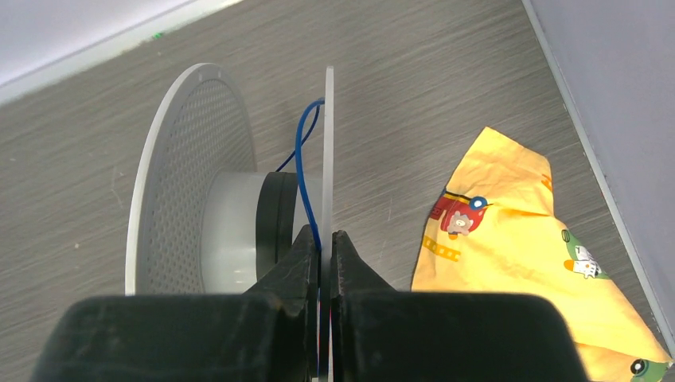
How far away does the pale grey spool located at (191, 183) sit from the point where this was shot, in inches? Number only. 5.9
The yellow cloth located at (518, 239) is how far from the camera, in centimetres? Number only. 37.4
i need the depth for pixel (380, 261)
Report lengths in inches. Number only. 16.5
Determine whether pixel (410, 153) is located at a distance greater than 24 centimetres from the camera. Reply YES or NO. YES.
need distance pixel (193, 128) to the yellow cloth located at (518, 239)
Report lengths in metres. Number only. 0.355
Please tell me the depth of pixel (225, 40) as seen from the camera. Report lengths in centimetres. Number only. 43.5
